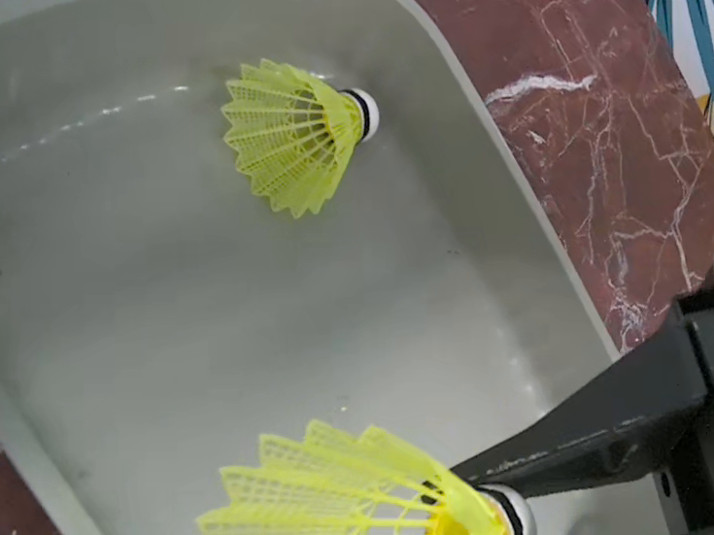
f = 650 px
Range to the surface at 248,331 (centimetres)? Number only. 32.4
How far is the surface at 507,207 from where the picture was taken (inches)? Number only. 14.3
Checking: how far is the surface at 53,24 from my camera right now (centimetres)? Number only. 28.0
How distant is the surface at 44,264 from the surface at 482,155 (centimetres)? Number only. 21.2
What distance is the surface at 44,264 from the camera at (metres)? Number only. 0.298
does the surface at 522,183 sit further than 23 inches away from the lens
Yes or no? No
